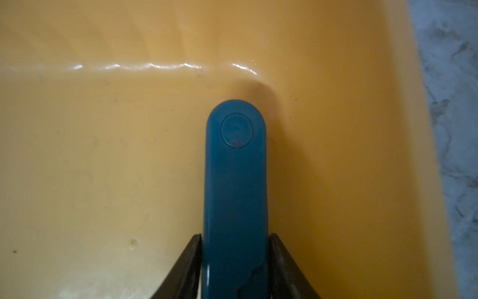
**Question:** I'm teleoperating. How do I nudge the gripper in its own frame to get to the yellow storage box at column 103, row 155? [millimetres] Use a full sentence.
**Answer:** Move the gripper 82 millimeters left, 39 millimeters up and 26 millimeters forward.

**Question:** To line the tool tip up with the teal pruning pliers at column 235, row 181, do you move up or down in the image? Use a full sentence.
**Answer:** It has to go up to point at the teal pruning pliers at column 235, row 181.

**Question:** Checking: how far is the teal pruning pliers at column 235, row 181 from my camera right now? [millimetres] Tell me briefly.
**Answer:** It's about 79 millimeters away.

